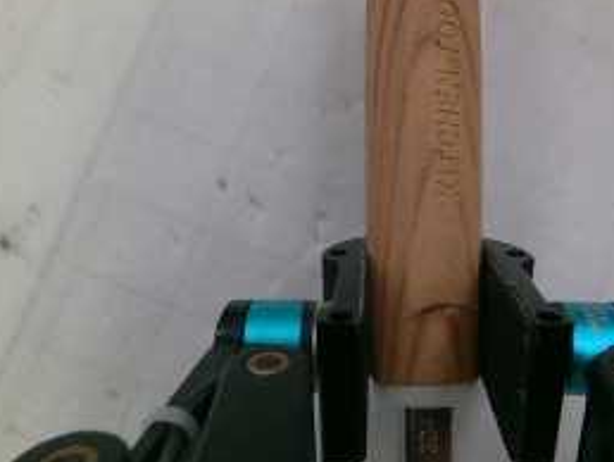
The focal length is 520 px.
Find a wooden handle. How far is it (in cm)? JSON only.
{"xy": [424, 89], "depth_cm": 8.1}
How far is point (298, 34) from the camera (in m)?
0.13
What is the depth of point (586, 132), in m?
0.13
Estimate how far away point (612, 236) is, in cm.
12.6
